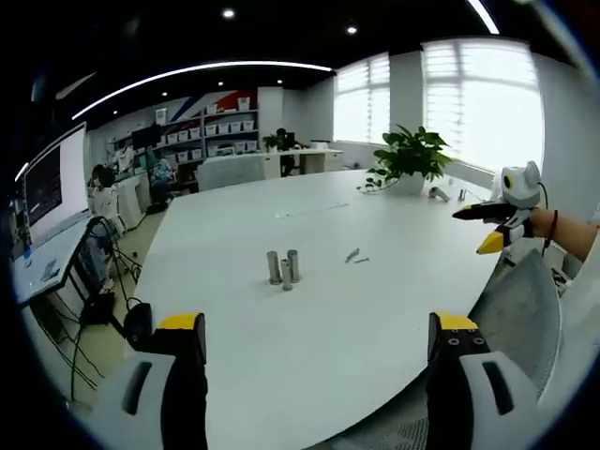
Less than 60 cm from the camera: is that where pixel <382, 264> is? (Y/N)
Y

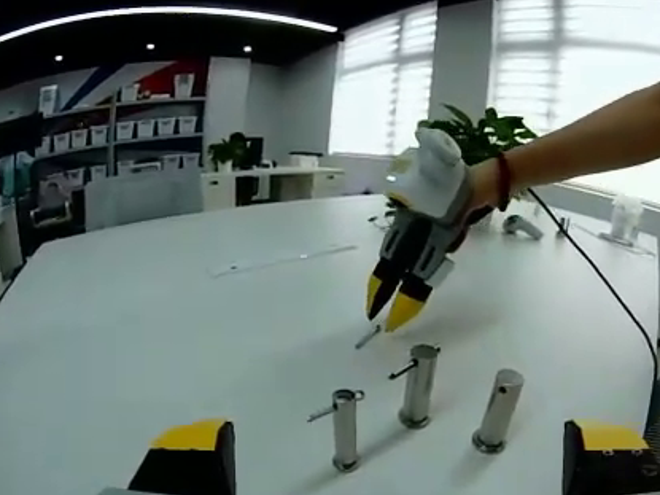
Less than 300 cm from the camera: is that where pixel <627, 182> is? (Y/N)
Y

